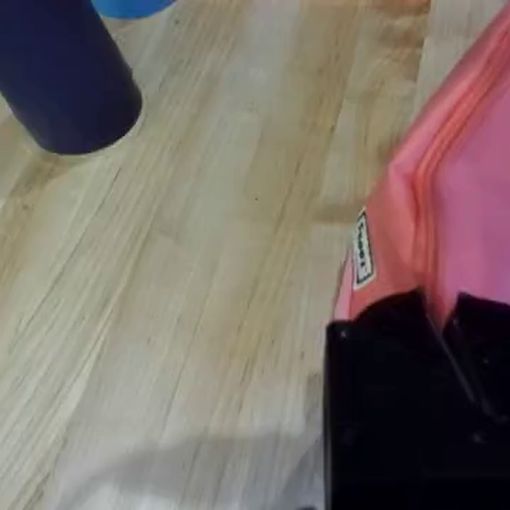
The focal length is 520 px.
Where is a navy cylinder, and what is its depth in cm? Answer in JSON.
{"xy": [41, 41], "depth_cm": 26.4}
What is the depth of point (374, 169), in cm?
31.5
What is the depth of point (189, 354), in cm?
26.6
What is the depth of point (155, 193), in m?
0.310
